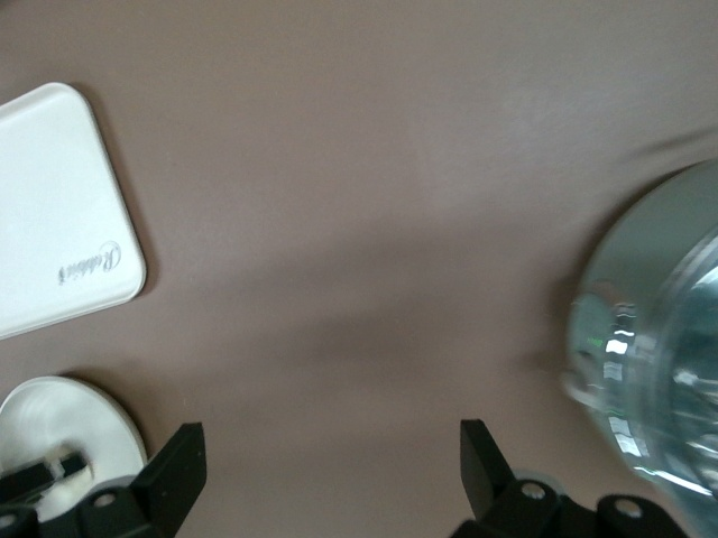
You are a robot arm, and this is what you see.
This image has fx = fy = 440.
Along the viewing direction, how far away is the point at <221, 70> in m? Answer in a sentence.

Its depth is about 0.378 meters.

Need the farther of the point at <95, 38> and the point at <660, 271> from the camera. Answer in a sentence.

The point at <95, 38> is deeper.

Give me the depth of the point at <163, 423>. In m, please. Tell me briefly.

Somewhere near 0.465 meters.

